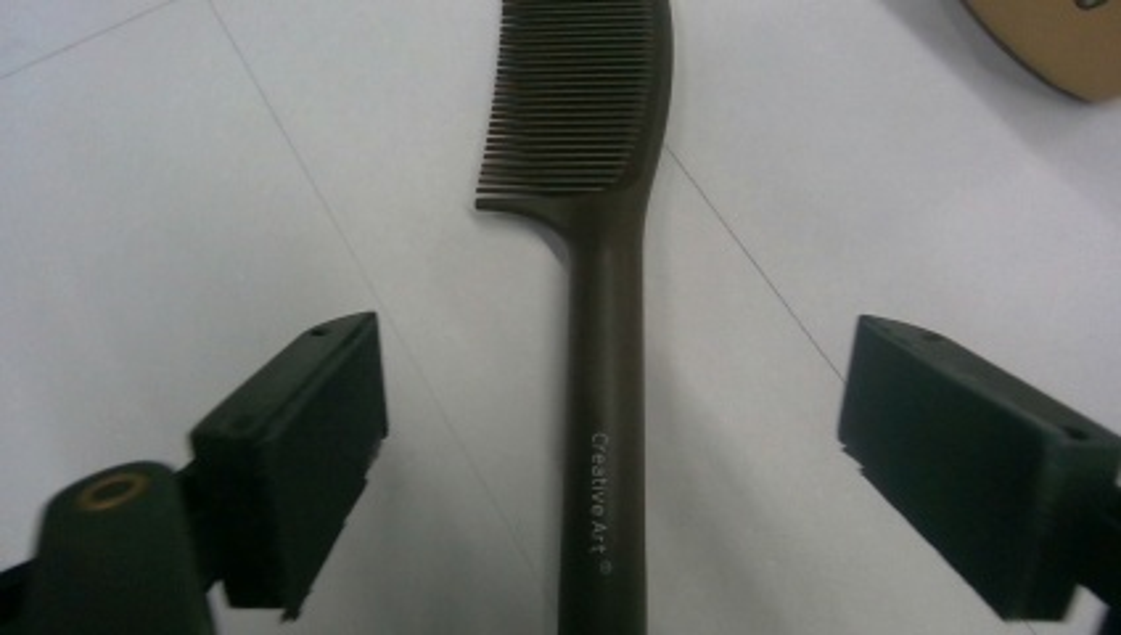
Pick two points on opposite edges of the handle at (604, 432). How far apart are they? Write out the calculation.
Actual size ≈ 1.8 cm
Edges: (567, 432), (643, 432)
Size in the image = 643 - 567 = 76 px
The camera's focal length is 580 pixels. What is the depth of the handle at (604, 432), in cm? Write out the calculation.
Distance from the camera = focal length · actual size / size in the image = 580 · 1.8 / 76 = 13.7 cm
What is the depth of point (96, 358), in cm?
15.1
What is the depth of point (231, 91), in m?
0.17
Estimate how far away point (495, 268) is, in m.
0.16
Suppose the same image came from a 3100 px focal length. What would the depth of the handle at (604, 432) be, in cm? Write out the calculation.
Distance from the camera = focal length · actual size / size in the image = 3100 · 1.8 / 76 = 73.4 cm
